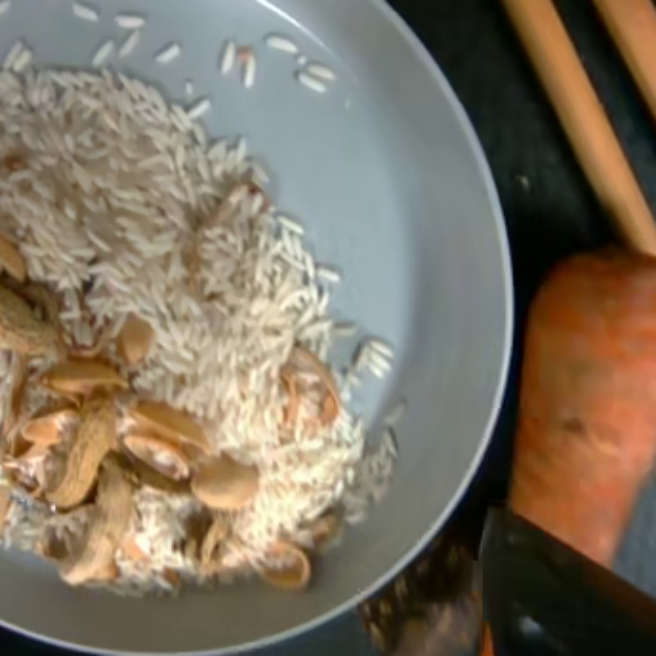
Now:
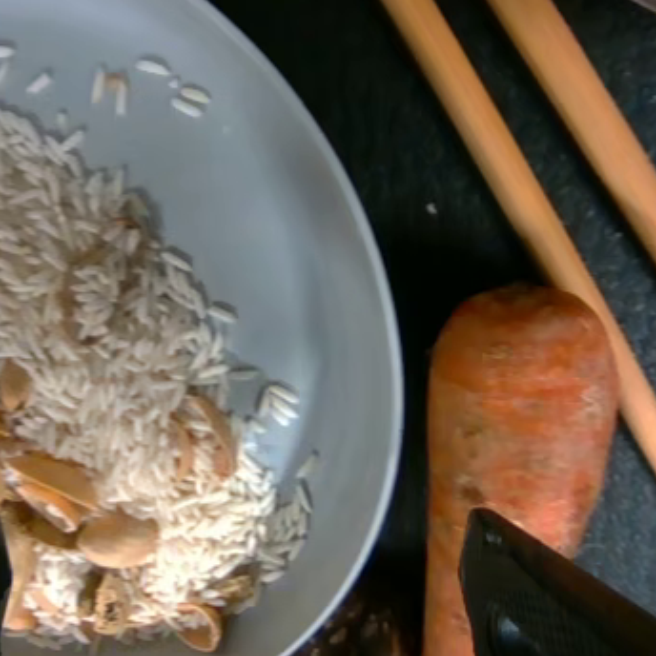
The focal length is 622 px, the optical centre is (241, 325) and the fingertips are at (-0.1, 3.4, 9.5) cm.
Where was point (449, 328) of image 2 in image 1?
[554, 282]
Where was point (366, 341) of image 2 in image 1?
[476, 296]
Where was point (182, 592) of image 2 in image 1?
[272, 533]
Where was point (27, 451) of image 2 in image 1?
[142, 401]
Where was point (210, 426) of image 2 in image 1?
[320, 376]
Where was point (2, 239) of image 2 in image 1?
[129, 199]
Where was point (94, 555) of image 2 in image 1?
[207, 497]
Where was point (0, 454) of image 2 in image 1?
[117, 404]
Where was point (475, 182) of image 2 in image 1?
[566, 155]
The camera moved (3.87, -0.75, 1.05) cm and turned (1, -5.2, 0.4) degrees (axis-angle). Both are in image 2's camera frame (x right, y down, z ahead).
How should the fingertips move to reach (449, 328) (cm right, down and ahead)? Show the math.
Same point in image 1: (554, 282)
Lens distortion: small
Corrected for the turn = (554, 282) rotated by (-1, 5.2, -0.4) degrees = (628, 288)
Disparity in x = 628 - 449 = 179 px
Pixels from centre = 628 - 241 = 387 px
Depth = (focal length * move right - pixels from centre * move ahead) / disparity = (622 * 3.87 - 387 * 1.05) / 179 = (2407.14 - 406.35) / 179 = 2000.79 / 179 = 11.2 cm
Right of the camera = (x - centre x) * depth / focal length = (449 - 241) * 11.2 / 622 = 3.7 cm
Down from the camera = (y - centre y) * depth / focal length = (328 - 325) * 11.2 / 622 = 0.1 cm
From the fingertips = (right, down, depth) - fingertips = (3.7, 0.1, 11.2) - (-0.1, 3.4, 9.5) = (3.8, -3.3, 1.7) cm
Would closing now pinch that exact spot? no
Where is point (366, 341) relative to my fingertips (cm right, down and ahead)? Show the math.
Same point in image 1: (476, 296)
Lens distortion: small
Corrected for the turn = (476, 296) rotated by (-1, 5.2, -0.4) degrees = (543, 304)
Disparity in x = 543 - 366 = 177 px
Pixels from centre = 543 - 241 = 302 px
Depth = (focal length * move right - pixels from centre * move ahead) / disparity = (622 * 3.87 - 302 * 1.05) / 177 = (2407.14 - 317.1) / 177 = 2090.04 / 177 = 11.8 cm
Right of the camera = (x - centre x) * depth / focal length = (366 - 241) * 11.8 / 622 = 2.4 cm
Down from the camera = (y - centre y) * depth / focal length = (341 - 325) * 11.8 / 622 = 0.3 cm
From the fingertips = (right, down, depth) - fingertips = (2.4, 0.3, 11.8) - (-0.1, 3.4, 9.5) = (2.5, -3.1, 2.3) cm
Would closing now pinch that exact spot? no
